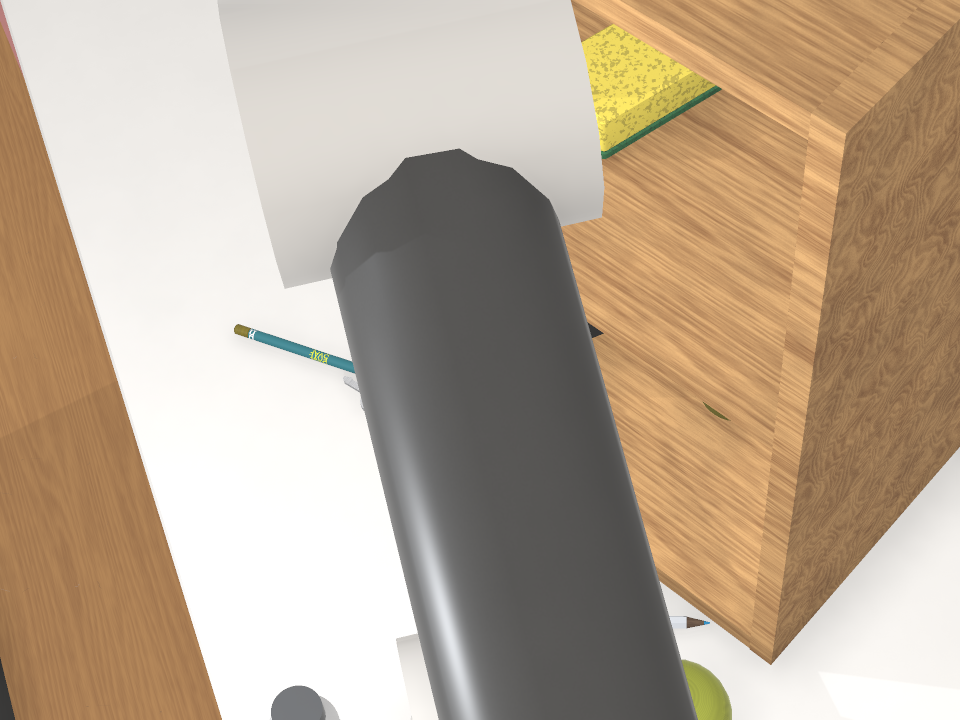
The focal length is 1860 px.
Given point (788, 641) and point (683, 368), return the one farther from the camera.
=> point (788, 641)
Given point (703, 414) and point (830, 255), return the one farther from the camera.
=> point (703, 414)
Given point (75, 580) and point (897, 521), return the one farther from the camera.
=> point (75, 580)
Given the pen at (294, 348) and point (909, 412), return the one farther from the camera.
=> the pen at (294, 348)
Straight-line distance, the pen at (294, 348) to point (830, 255) (inches)? No need to be exact.
=> 23 inches
distance from point (909, 412) to point (75, 580) (inches)? No need to be exact.
=> 47 inches
